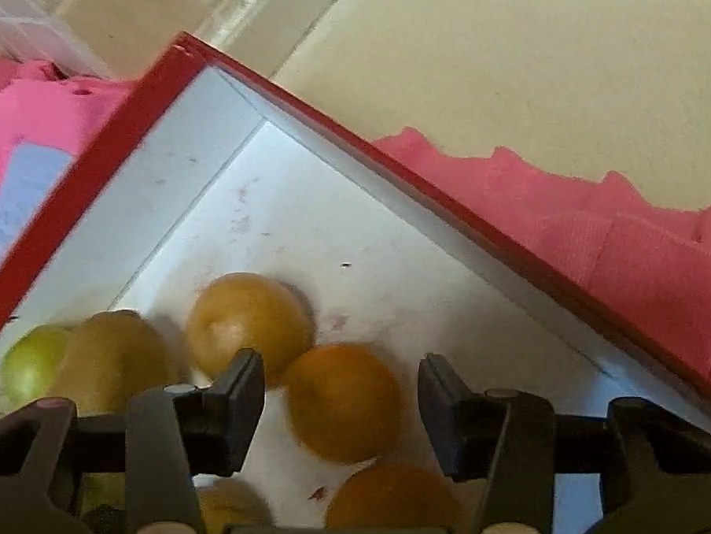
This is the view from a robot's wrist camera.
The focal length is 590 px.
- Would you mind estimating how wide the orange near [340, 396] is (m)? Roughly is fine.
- Close to 0.03 m.
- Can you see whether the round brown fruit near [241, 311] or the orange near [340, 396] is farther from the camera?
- The round brown fruit.
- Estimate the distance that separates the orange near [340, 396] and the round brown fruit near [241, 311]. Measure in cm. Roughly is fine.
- That's roughly 5 cm.
